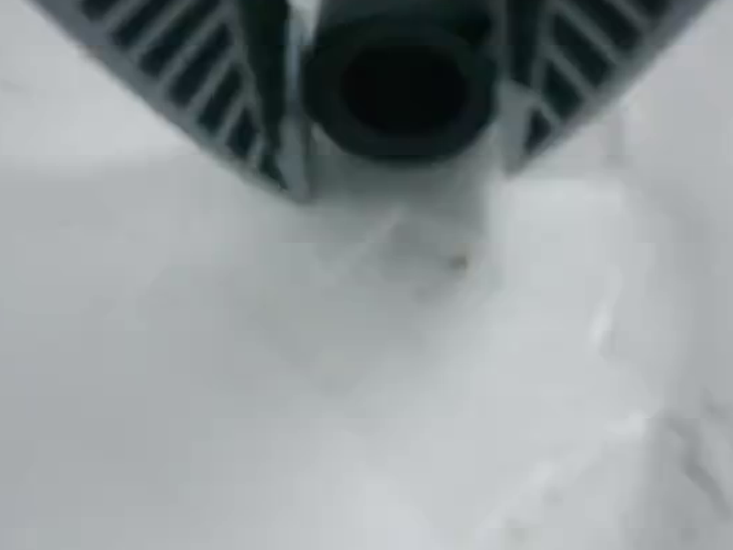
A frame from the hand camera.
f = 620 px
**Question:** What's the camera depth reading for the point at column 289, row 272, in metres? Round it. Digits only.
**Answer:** 0.13

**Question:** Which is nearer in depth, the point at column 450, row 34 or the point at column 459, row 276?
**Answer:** point at column 450, row 34

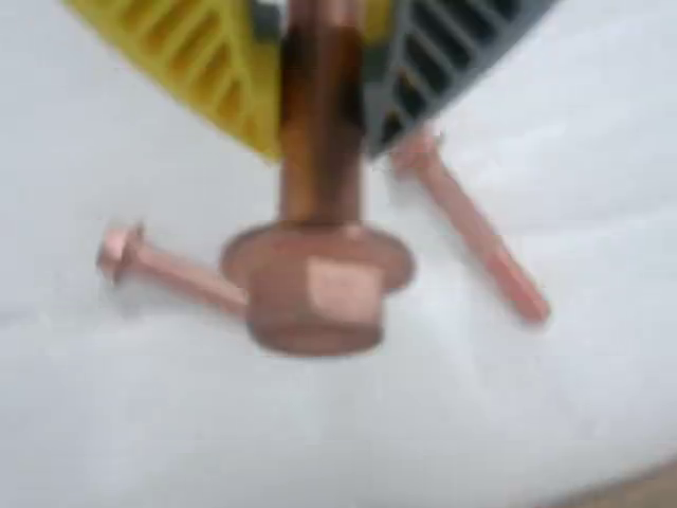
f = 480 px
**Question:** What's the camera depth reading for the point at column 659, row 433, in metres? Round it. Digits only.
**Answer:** 0.28

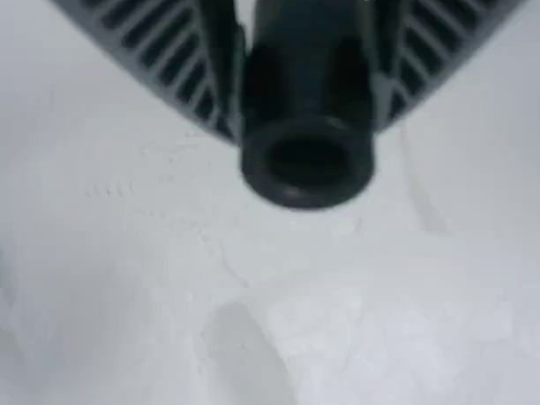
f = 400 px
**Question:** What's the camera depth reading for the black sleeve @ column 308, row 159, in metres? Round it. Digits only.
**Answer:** 0.09

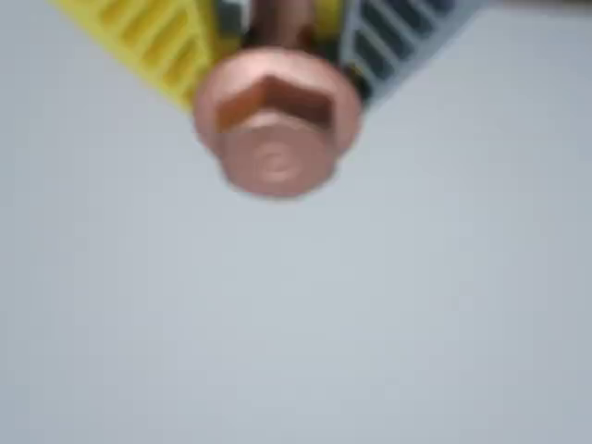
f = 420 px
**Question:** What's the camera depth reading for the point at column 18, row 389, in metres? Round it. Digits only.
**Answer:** 0.48

